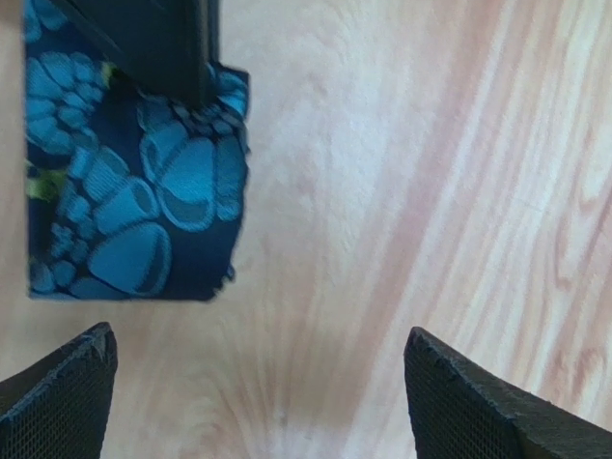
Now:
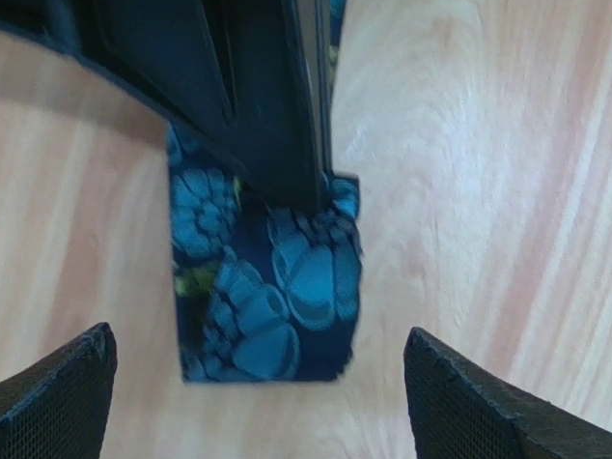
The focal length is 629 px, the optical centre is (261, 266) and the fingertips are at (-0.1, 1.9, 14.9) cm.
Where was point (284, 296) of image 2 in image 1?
[153, 192]
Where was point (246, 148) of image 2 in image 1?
[117, 19]
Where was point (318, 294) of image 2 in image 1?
[195, 191]
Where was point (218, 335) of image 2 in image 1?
[71, 234]
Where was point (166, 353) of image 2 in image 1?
[13, 265]
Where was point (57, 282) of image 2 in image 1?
out of view
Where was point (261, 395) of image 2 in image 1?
[124, 317]
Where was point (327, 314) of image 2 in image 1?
[205, 215]
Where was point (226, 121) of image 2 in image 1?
out of view
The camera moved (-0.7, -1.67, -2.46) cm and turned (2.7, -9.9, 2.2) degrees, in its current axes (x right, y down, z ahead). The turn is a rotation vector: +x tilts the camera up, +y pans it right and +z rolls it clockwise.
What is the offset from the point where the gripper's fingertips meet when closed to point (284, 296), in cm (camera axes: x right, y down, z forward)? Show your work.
Same point in image 1: (153, 192)
Lens distortion: small
Corrected for the turn = (153, 192) rotated by (-2.7, 9.9, -2.2) degrees = (261, 225)
Disparity in y = 225 - 296 = -71 px
Pixels from centre = 225 - 266 = -41 px
Depth = (focal length * move down - pixels from centre * move ahead) / disparity = (629 * (-1.67) - (-41) * (-2.46)) / (-71) = (-1050.43 - 100.86) / (-71) = -1151.29 / (-71) = 16.2 cm
Right of the camera = (x - centre x) * depth / focal length = (284 - 261) * 16.2 / 629 = 0.6 cm
Down from the camera = (y - centre y) * depth / focal length = (296 - 266) * 16.2 / 629 = 0.8 cm
Offset = (right, down, depth) - fingertips = (0.6, 0.8, 16.2) - (-0.1, 1.9, 14.9) = (0.7, -1.1, 1.3) cm
If I closed now, would that point be between the fingertips? no
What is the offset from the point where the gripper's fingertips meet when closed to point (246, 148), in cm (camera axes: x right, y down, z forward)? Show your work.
Same point in image 1: (117, 19)
Lens distortion: small
Corrected for the turn = (117, 19) rotated by (-2.7, 9.9, -2.2) degrees = (221, 62)
Disparity in y = 62 - 148 = -86 px
Pixels from centre = 62 - 266 = -204 px
Depth = (focal length * move down - pixels from centre * move ahead) / disparity = (629 * (-1.67) - (-204) * (-2.46)) / (-86) = (-1050.43 - 501.84) / (-86) = -1552.27 / (-86) = 18.0 cm
Right of the camera = (x - centre x) * depth / focal length = (246 - 261) * 18.0 / 629 = -0.4 cm
Down from the camera = (y - centre y) * depth / focal length = (148 - 266) * 18.0 / 629 = -3.4 cm
Offset = (right, down, depth) - fingertips = (-0.4, -3.4, 18.0) - (-0.1, 1.9, 14.9) = (-0.3, -5.3, 3.1) cm
If I closed now, would that point be between the fingertips? no
